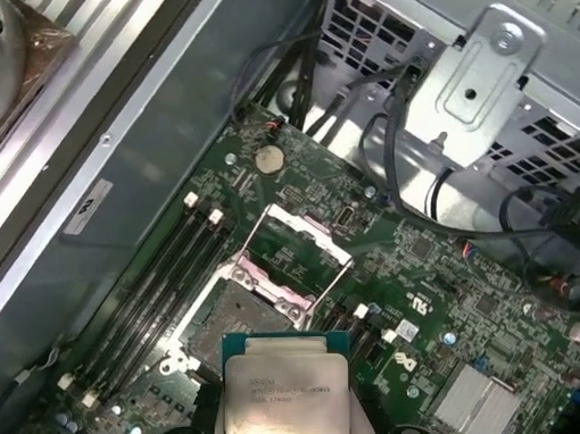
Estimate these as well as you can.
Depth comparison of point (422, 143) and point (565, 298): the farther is point (565, 298).
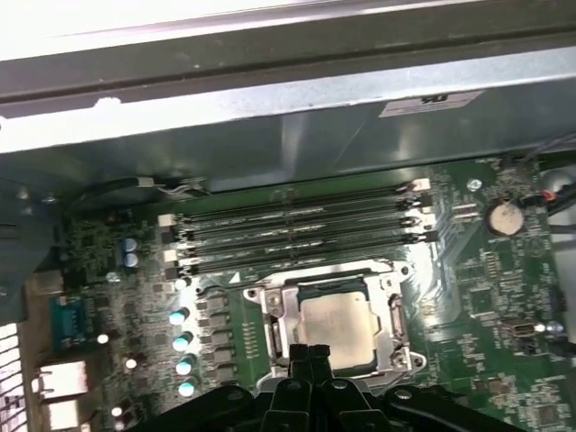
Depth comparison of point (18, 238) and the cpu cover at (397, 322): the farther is the cpu cover at (397, 322).
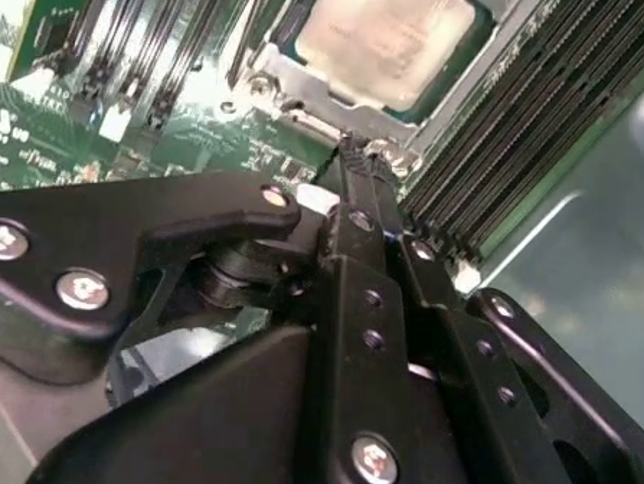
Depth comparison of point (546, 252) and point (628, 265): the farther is point (546, 252).
